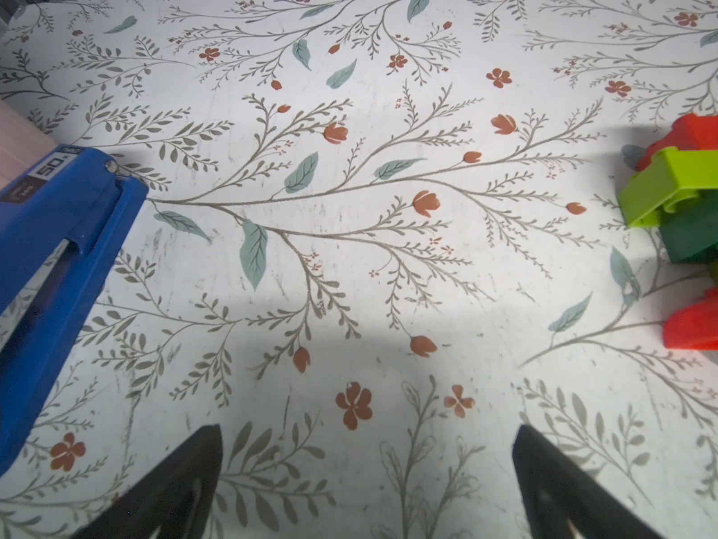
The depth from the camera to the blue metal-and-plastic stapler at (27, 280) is 13.4 cm.
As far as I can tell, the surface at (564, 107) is 19.0 cm from the camera.
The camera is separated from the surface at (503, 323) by 14.3 cm.
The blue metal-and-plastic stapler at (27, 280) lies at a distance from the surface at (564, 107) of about 30.0 cm.
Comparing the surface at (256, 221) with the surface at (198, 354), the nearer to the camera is the surface at (198, 354).
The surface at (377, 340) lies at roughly 14.5 cm from the camera.
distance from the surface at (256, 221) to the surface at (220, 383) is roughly 8.2 cm
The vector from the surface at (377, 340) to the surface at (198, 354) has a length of 8.7 cm.
